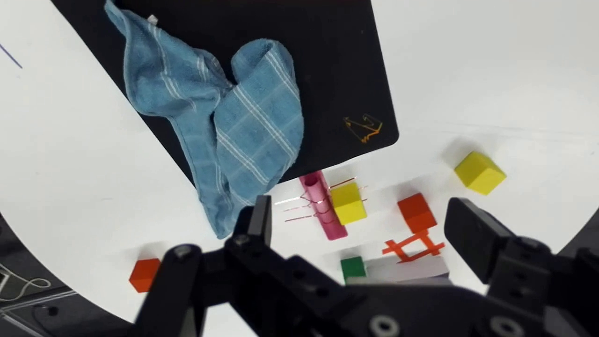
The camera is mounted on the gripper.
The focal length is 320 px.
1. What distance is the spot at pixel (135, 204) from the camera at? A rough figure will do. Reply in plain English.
61 cm.
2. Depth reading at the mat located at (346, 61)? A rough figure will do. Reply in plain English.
It's roughly 46 cm from the lens.
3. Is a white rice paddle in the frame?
No.
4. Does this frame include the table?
Yes.
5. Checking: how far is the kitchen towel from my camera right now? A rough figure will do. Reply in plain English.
Somewhere near 43 cm.
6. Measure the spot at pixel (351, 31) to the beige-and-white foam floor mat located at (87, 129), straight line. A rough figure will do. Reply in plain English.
I'd need a view that shows the beige-and-white foam floor mat, and this one doesn't.
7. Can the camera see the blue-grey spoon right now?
No.
